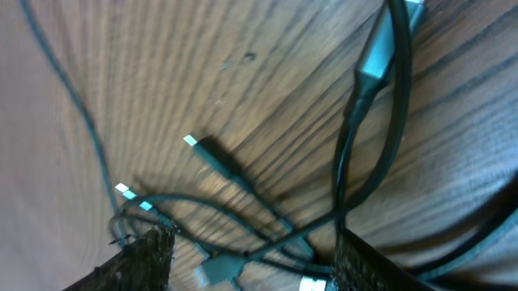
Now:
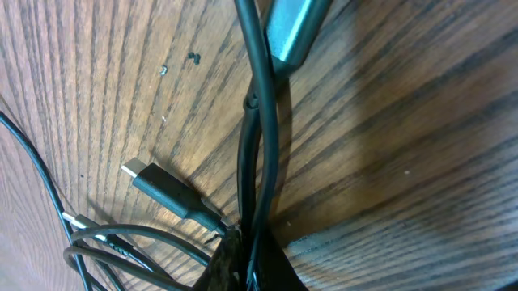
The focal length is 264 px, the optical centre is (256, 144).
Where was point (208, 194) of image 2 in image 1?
[248, 164]
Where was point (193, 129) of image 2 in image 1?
[242, 111]
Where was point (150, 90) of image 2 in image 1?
[210, 81]
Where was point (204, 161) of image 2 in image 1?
[247, 137]
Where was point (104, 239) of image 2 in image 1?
[150, 207]
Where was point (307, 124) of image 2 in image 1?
[332, 104]
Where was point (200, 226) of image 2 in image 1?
[239, 191]
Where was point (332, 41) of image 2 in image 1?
[352, 46]
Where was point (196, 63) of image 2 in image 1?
[251, 60]
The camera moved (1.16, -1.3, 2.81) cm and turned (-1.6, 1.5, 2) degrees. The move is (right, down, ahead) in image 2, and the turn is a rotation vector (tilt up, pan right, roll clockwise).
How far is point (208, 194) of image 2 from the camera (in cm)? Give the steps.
Match in image 1: (248, 164)
Lens distortion: small
Corrected for the turn = (248, 164) rotated by (1.6, -1.5, -2) degrees = (242, 157)
Parallax in y = 157 − 194 = -37 px
Pixels from centre = 157 − 144 = 13 px
Depth = (focal length × move down − pixels from centre × move ahead) ÷ parallax = (264 × (-1.3) − 13 × 2.81) ÷ (-37) = (-343.2 − 36.53) ÷ (-37) = -379.73 ÷ (-37) = 10.3 cm
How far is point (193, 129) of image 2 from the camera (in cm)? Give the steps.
Match in image 1: (242, 111)
Lens distortion: small
Corrected for the turn = (242, 111) rotated by (1.6, -1.5, -2) degrees = (234, 104)
Parallax in x = 234 − 193 = 41 px
Pixels from centre = 234 − 256 = -22 px
Depth = (focal length × move right − pixels from centre × move ahead) ÷ parallax = (264 × 1.16 − (-22) × 2.81) ÷ 41 = (306.24 − (-61.82)) ÷ 41 = 368.06 ÷ 41 = 9.0 cm
